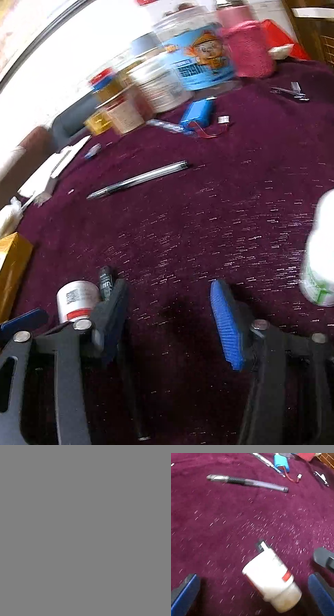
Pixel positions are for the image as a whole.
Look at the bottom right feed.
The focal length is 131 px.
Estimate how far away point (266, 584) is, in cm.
10.6
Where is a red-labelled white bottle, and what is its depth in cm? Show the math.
Pixel: (271, 579)
Opposite edges: (257, 590), (286, 567)
Span in the image = √((286 - 257)² + (590 - 567)²) = 37 px
True span ≈ 3.3 cm
Depth = focal length × true span / span in the image = 131 × 3.3 / 37 = 11.7 cm
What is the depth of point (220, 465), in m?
0.227
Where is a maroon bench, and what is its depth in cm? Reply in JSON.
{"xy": [197, 524], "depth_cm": 14.9}
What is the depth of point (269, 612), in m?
0.119
